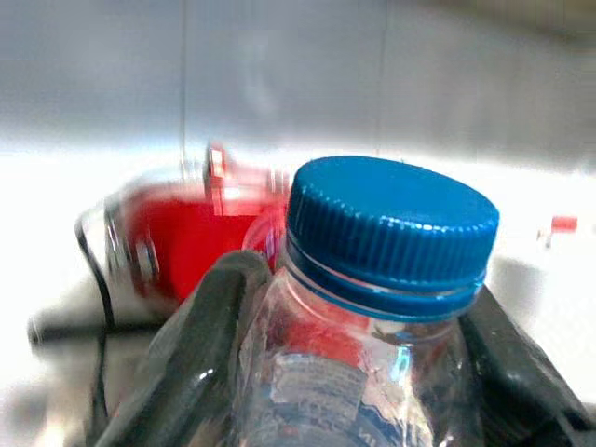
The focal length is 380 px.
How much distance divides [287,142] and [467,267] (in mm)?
475

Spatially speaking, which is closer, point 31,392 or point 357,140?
point 31,392

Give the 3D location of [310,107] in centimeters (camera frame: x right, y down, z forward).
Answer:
(1.3, -16.4, 52.2)

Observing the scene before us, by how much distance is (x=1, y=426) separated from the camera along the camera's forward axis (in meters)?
0.392

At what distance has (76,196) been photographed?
41.4 centimetres

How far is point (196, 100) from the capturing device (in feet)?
1.508

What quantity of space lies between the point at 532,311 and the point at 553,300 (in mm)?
28

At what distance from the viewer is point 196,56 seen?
0.452 meters

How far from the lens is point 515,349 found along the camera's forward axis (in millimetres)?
62

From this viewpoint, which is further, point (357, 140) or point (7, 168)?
point (357, 140)

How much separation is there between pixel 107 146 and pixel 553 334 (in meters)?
0.564

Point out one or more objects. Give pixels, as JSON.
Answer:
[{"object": "clear plastic water bottle", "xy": [373, 307]}]

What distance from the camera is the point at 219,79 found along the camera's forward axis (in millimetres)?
467

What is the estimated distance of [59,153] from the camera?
40.6 centimetres

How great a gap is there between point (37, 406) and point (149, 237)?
0.290 m

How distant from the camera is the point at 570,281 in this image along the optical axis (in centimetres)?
43.5

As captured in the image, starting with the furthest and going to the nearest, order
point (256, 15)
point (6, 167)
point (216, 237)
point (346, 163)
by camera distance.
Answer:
point (256, 15), point (6, 167), point (216, 237), point (346, 163)

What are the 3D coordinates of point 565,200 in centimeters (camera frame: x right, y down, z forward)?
(56.5, -5.4, 79.9)
